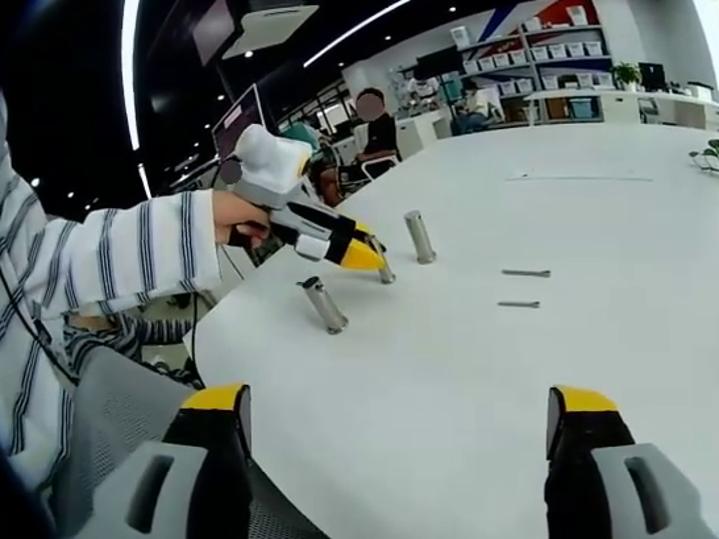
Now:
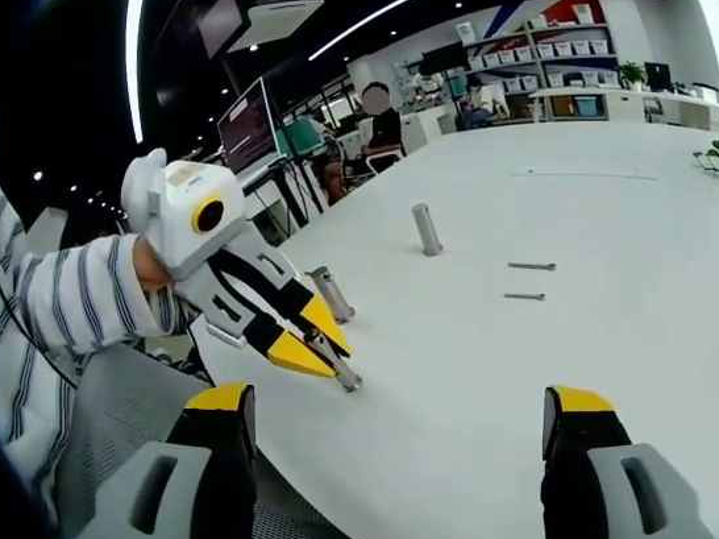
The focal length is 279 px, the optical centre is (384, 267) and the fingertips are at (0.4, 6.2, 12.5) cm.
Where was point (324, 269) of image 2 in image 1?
[316, 279]
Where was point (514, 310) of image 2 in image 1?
[508, 318]
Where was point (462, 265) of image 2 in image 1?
[456, 273]
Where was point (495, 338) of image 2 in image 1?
[488, 346]
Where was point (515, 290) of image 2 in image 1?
[509, 298]
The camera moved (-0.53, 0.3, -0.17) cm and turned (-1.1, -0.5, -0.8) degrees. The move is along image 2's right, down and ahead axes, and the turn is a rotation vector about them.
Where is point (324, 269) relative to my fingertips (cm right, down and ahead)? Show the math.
In image 1: (316, 279)
Lens distortion: small
Corrected for the turn = (316, 279) rotated by (1.1, 0.5, 0.8) degrees = (318, 273)
Disparity in x = 318 - 324 = -6 px, too small to triangulate
Estimated depth ≈ 27.9 cm
Right of the camera = (x - centre x) × depth / focal length = (324 - 384) × 27.9 / 279 = -6.0 cm
Down from the camera = (y - centre y) × depth / focal length = (269 - 267) × 27.9 / 279 = 0.2 cm
From the fingertips = (right, down, depth) - fingertips = (-6.0, 0.2, 27.9) - (0.4, 6.2, 12.5) = (-6.4, -6.0, 15.4) cm
Would the fingertips close on that exact spot? no
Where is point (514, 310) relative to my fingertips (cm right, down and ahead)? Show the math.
In image 1: (508, 318)
Lens distortion: small
Corrected for the turn = (508, 318) rotated by (1.1, 0.5, 0.8) degrees = (510, 314)
Disparity in x = 510 - 514 = -4 px, too small to triangulate
Estimated depth ≈ 22.7 cm
Right of the camera ≈ 11.6 cm
Down from the camera ≈ 3.9 cm
From the fingertips = (right, down, depth) - fingertips = (11.6, 3.9, 22.7) - (0.4, 6.2, 12.5) = (11.2, -2.3, 10.2) cm
Would the fingertips close on that exact spot? no
